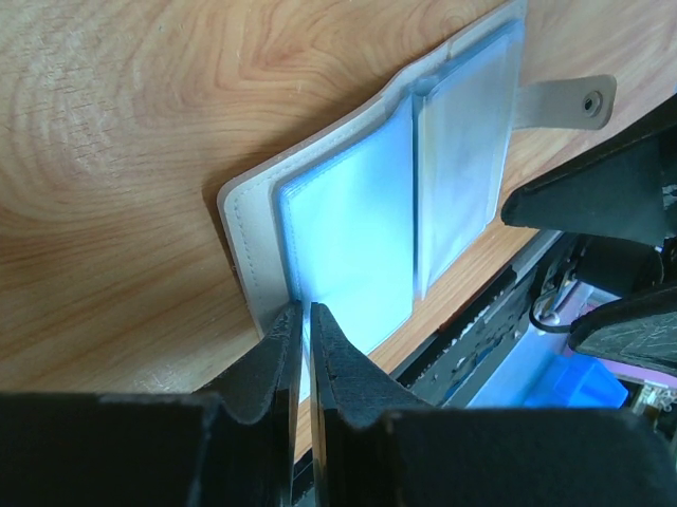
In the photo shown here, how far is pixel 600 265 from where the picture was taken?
456 millimetres

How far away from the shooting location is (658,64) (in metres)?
0.456

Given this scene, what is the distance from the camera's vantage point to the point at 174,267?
10.9 cm

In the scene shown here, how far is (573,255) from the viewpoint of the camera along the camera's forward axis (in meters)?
0.468

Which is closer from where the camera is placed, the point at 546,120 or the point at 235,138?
the point at 235,138

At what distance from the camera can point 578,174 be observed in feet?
0.507

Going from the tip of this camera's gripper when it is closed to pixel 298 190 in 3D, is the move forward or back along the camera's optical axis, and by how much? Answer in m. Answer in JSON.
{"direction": "back", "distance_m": 0.025}

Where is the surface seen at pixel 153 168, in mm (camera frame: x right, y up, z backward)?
(-39, 18, -94)

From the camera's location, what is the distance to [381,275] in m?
0.174

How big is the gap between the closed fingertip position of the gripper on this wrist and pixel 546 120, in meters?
0.142

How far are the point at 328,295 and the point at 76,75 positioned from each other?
99 millimetres

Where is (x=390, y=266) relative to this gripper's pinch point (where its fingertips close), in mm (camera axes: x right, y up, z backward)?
(31, 14, -28)

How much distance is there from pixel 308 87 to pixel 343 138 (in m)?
0.019

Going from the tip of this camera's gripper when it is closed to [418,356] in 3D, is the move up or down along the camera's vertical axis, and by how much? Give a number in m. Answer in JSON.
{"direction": "down", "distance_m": 0.046}

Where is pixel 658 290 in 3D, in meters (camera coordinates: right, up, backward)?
(0.079, -0.009, -0.118)

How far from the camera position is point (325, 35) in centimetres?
11.7

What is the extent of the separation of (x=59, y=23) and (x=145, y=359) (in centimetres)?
7.7

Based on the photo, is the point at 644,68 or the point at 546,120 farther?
the point at 644,68

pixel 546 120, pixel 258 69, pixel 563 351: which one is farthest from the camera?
pixel 563 351

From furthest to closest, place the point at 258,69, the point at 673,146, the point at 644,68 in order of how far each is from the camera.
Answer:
1. the point at 644,68
2. the point at 673,146
3. the point at 258,69

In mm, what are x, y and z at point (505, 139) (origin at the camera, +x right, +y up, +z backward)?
(74, 51, -210)

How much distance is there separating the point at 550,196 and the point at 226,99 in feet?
0.373

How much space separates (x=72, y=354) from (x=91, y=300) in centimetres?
1.3

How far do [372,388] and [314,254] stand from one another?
2.54 inches

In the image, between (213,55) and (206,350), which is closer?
(213,55)

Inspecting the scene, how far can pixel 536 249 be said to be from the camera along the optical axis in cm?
38.6

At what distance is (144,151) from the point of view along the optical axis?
0.300ft
